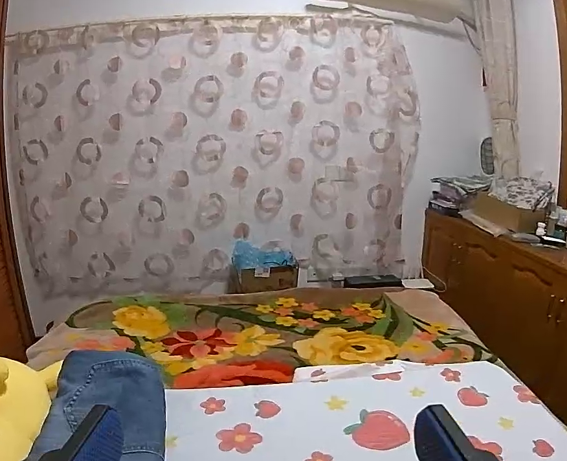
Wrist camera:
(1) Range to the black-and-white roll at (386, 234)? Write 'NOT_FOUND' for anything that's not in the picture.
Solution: NOT_FOUND
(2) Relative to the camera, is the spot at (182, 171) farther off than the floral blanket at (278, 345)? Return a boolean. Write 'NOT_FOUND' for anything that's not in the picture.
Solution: true
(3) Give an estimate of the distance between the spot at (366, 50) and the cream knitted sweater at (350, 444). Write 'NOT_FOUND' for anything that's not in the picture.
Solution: NOT_FOUND
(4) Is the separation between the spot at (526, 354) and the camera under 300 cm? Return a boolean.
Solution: true
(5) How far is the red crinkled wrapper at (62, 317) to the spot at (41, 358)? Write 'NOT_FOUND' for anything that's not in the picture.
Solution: NOT_FOUND
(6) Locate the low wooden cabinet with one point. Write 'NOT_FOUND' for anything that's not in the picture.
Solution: (537, 300)
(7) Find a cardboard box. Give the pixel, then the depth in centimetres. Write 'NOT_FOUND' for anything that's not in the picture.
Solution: (265, 274), 196 cm
